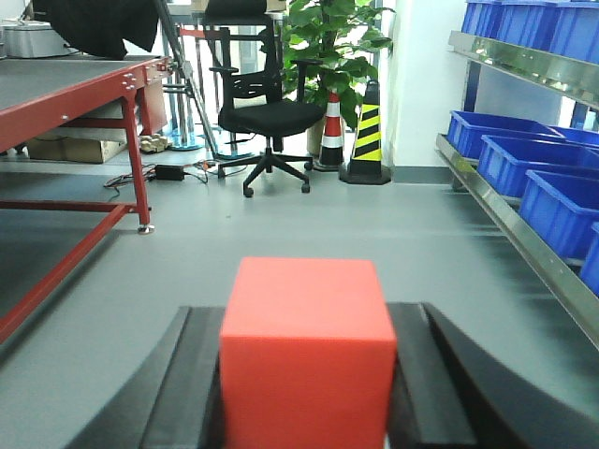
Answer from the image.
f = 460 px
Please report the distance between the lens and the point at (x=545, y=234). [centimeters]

147 centimetres.

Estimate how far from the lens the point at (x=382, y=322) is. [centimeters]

9 centimetres.

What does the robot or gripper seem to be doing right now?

It seems to be holding a red block-like object between its dark jaws.

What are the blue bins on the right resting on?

Grey metal shelving

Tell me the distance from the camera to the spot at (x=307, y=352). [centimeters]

8 centimetres.

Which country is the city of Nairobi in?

Nairobi is in Kenya.

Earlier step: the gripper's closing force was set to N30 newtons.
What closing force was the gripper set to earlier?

The gripper's closing force was set to N30 newtons.

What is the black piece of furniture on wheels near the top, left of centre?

An office chair

